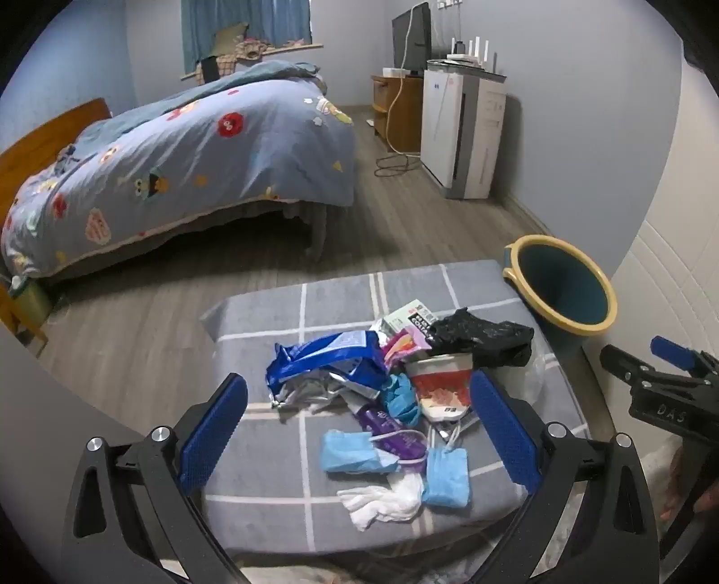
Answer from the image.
**Question:** Estimate the real-world distance between point column 588, row 289 and point column 566, row 357.
**Answer:** 16.4 centimeters

**Question:** Tell me the depth offset from point column 566, row 357 to point column 405, row 135.
**Answer:** 103.7 centimeters

**Question:** How much extra distance from the camera does point column 434, row 71 have compared with point column 588, row 289?
**Answer:** 41.6 centimeters

